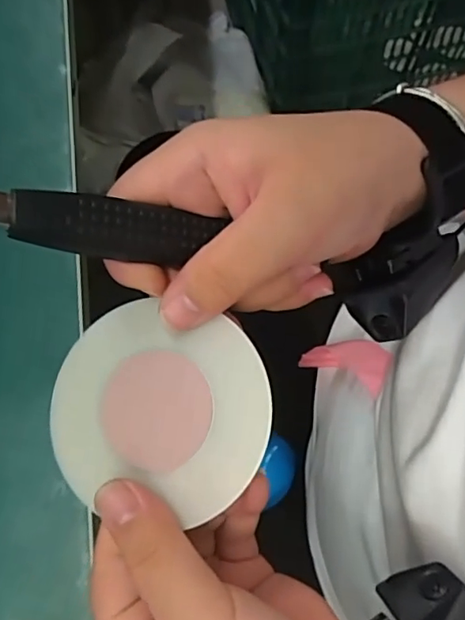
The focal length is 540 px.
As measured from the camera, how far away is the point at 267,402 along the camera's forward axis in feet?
0.647

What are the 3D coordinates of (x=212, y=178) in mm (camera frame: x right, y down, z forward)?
(-8, -49, 204)

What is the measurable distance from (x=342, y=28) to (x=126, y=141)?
401mm

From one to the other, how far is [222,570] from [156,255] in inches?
5.21

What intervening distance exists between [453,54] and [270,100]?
0.351 meters

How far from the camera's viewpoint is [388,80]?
109.6cm

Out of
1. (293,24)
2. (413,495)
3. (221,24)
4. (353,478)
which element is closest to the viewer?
(413,495)

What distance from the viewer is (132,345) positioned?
21.3 cm

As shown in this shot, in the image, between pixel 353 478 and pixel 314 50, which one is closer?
pixel 353 478

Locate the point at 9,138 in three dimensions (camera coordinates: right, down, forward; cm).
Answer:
(-13.4, -10.2, 32.0)

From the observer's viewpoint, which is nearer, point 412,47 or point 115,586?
point 115,586

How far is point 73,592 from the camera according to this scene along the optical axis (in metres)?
0.238

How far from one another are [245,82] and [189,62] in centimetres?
11.5

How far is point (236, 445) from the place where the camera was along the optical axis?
0.640 feet

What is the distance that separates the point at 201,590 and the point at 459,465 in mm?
124

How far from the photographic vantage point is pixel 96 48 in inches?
53.29

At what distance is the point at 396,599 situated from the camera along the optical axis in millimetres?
206

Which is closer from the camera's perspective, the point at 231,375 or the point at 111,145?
the point at 231,375

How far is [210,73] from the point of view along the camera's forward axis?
1.049 m

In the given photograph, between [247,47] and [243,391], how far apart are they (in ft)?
3.581

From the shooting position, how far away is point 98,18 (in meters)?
1.325

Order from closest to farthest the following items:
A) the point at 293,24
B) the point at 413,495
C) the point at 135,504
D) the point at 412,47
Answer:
the point at 135,504
the point at 413,495
the point at 293,24
the point at 412,47

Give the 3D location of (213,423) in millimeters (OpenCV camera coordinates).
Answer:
(-7, 42, 199)
